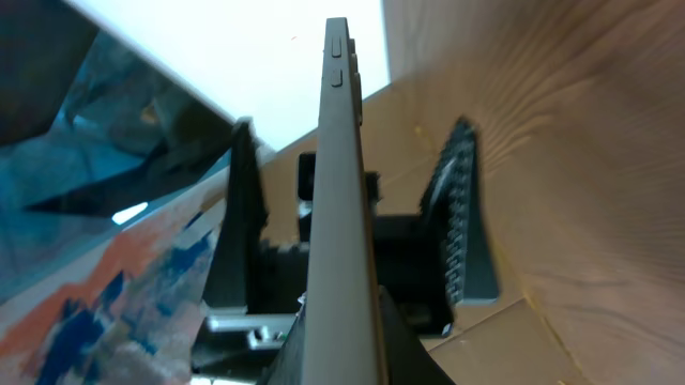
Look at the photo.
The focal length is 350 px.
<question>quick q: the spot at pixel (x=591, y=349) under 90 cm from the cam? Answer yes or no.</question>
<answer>Yes.</answer>
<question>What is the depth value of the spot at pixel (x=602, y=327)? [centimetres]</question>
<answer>The camera is separated from the spot at pixel (x=602, y=327) by 48.6 cm.</answer>
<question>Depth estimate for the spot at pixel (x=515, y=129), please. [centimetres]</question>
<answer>The camera depth at the spot at pixel (x=515, y=129) is 41.2 cm.</answer>
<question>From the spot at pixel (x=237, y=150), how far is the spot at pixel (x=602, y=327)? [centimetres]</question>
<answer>The direct distance between the spot at pixel (x=237, y=150) and the spot at pixel (x=602, y=327) works out to 57.6 cm.</answer>
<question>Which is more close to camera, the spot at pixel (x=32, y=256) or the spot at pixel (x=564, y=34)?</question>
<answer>Looking at the spot at pixel (x=32, y=256) and the spot at pixel (x=564, y=34), what sits nearer the lens is the spot at pixel (x=564, y=34).</answer>
